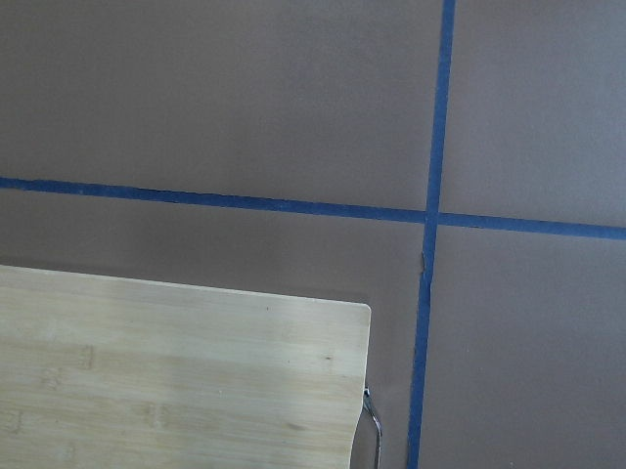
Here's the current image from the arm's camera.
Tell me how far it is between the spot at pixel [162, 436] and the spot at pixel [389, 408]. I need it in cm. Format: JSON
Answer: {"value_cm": 18.1}
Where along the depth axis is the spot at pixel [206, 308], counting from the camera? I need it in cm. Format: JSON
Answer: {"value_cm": 36.0}
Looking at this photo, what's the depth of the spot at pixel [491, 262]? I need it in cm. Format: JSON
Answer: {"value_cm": 37.2}
